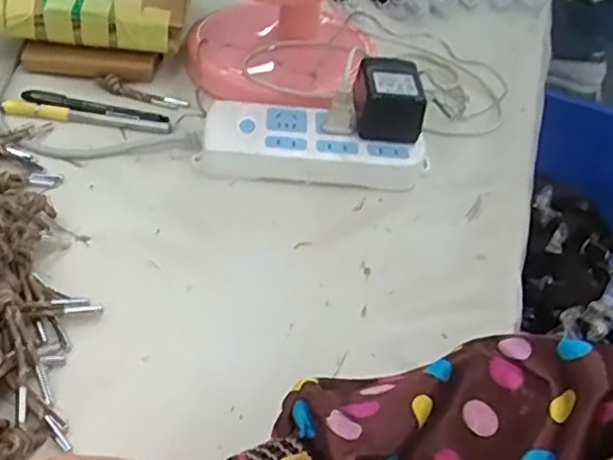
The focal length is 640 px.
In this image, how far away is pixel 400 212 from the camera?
1.697 ft

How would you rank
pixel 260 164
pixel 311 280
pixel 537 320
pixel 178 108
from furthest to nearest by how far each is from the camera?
pixel 537 320, pixel 178 108, pixel 260 164, pixel 311 280

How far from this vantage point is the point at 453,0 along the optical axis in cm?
83.2

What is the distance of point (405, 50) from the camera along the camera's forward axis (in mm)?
683

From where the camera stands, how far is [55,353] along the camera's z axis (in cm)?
38.5

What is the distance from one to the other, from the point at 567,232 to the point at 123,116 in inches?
36.92

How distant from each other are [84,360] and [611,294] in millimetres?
1015

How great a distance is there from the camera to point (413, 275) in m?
0.463

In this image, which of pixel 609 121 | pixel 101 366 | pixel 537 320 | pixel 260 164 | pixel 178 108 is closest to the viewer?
pixel 101 366

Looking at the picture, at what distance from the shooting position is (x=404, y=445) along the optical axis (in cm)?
26.6

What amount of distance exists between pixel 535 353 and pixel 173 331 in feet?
0.725

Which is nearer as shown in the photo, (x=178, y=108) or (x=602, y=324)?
(x=178, y=108)

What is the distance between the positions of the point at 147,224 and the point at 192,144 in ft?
0.319

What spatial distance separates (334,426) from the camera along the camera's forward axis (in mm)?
252

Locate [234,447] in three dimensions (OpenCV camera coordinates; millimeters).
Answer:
(-40, 121, 354)

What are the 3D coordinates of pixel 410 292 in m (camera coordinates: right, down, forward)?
(0.073, 0.043, 0.451)

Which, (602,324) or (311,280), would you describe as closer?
(311,280)

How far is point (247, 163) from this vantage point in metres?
0.519

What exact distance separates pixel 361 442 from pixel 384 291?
0.668 feet

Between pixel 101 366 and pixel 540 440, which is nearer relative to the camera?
pixel 540 440

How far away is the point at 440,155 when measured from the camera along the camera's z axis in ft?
1.847

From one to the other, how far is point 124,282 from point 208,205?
0.102 m

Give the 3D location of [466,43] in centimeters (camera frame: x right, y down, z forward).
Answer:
(20.1, -23.5, 81.8)
